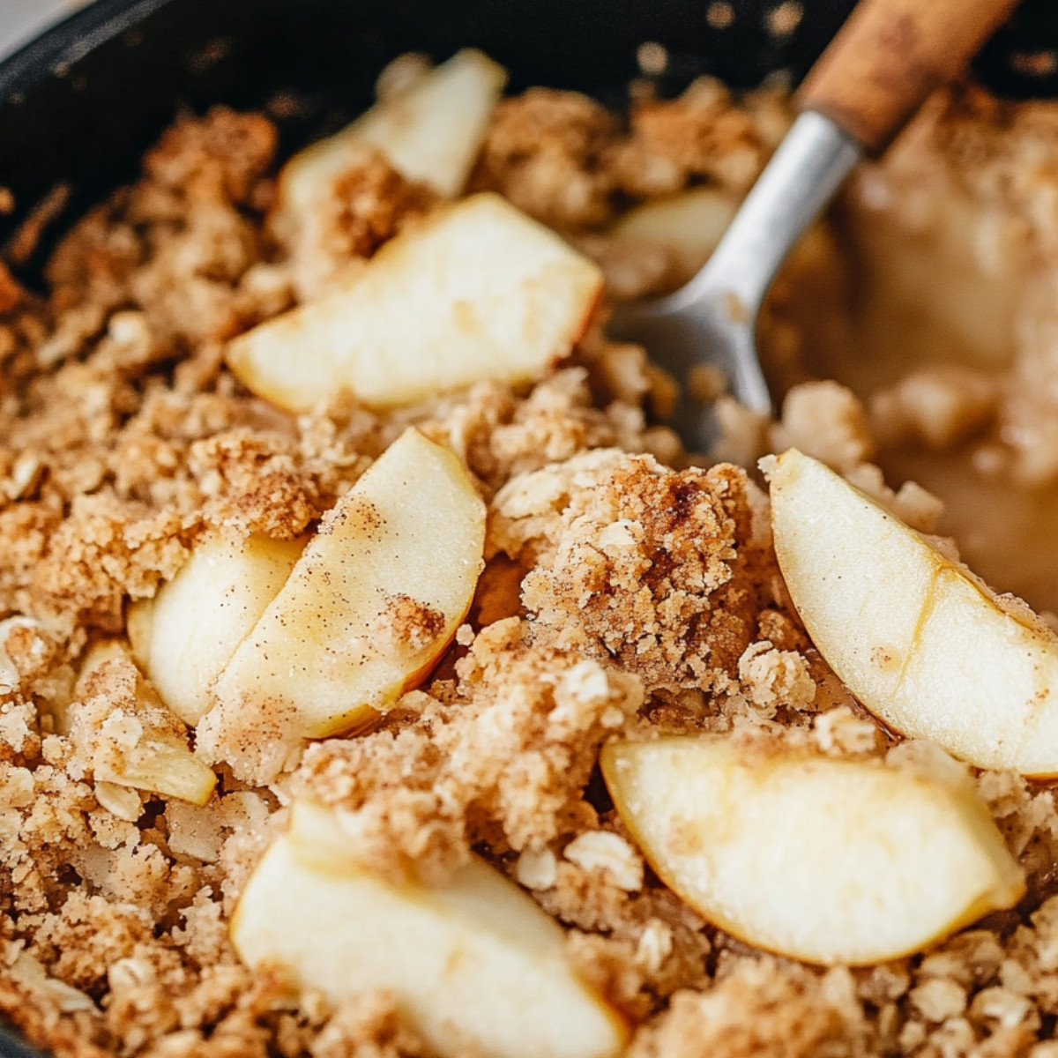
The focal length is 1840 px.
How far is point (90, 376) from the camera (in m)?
0.340
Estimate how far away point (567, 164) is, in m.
0.379
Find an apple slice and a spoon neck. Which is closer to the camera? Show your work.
Apple slice: at (811, 846), depth ≈ 26.1 cm
Spoon neck: at (776, 213), depth ≈ 36.7 cm
Compare the depths: 26.1 < 36.7
Closer to the camera: apple slice
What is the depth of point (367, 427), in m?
0.328
